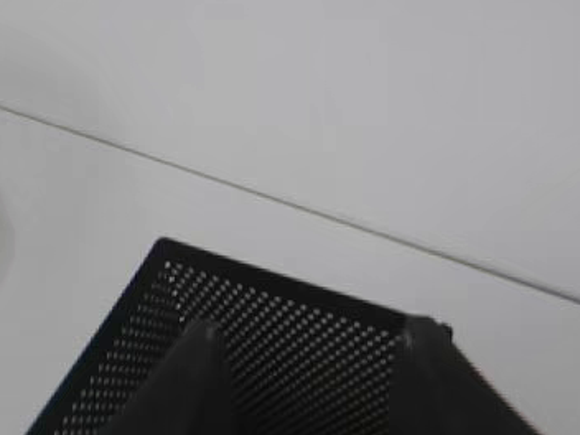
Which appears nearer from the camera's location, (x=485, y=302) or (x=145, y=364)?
(x=145, y=364)

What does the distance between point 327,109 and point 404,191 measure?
61 mm

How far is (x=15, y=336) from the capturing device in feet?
0.996

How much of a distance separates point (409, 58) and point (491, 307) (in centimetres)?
14.4

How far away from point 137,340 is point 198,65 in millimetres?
238

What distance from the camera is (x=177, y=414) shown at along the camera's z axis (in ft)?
0.296

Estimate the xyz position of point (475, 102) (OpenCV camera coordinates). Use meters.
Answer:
(0.085, -0.052, 0.366)

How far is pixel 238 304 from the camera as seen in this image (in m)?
0.188

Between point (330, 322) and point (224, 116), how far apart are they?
20.9 centimetres

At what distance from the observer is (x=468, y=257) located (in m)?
0.313

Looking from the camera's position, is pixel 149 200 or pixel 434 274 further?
pixel 149 200

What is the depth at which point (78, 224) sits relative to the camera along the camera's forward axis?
0.336 meters

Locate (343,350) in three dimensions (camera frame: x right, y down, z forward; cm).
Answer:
(1.2, 3.0, 18.2)

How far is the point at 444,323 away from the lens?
0.881 feet

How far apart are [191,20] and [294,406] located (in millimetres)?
266

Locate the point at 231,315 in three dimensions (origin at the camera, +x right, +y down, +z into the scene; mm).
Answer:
(-14, 23, 191)

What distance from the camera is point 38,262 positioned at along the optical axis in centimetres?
32.5

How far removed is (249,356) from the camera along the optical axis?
200 millimetres

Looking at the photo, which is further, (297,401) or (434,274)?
(434,274)

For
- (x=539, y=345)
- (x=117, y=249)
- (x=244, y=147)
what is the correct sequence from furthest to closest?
(x=244, y=147) > (x=117, y=249) > (x=539, y=345)

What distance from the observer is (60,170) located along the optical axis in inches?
14.05

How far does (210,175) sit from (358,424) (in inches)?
6.76

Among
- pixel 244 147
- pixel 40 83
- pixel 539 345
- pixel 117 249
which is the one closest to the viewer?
pixel 539 345
